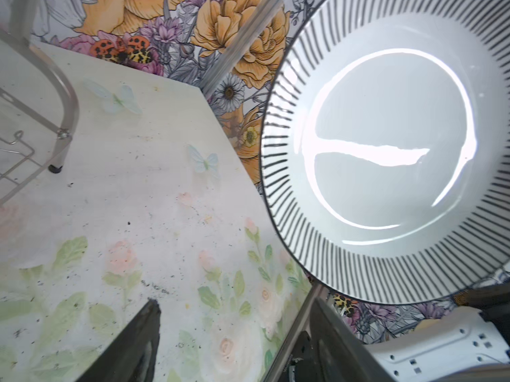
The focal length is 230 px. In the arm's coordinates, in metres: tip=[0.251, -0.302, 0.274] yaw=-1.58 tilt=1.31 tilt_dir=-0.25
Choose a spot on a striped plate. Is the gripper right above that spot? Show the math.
Striped plate: at (393, 148)
Where the gripper would land: (69, 372)
Error right in the picture ≈ 0.082 m
Error up in the picture ≈ 0.101 m
Picture right, in the arm's axes = (cos(yaw), sin(yaw)) = (cos(-1.58), sin(-1.58)) = (-0.009, -1.000)
Picture up, in the arm's axes = (-sin(yaw), cos(yaw)) = (1.000, -0.009)
Move = error right · picture right + error up · picture up = 0.082 · (-0.009, -1.000) + 0.101 · (1.000, -0.009) = (0.100, -0.083) m
Goal = tip + move = (0.251, -0.302) + (0.100, -0.083) = (0.351, -0.385) m
Length of the move = √(0.100² + (-0.083)²) = 0.130 m
Lined up (within 0.02 m)? 0.130 ≥ 0.02, so no
